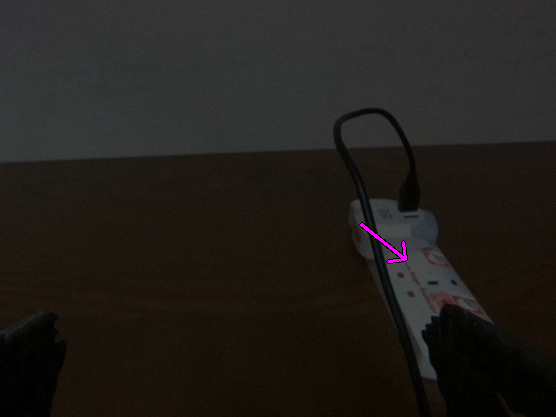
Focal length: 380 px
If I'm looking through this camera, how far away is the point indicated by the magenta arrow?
From where the picture was taken, the point indicated by the magenta arrow is about 0.323 meters away.
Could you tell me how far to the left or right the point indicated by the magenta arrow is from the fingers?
I need to move sideways to line up with the point indicated by the magenta arrow, and the move is 0.145 meters to the right.
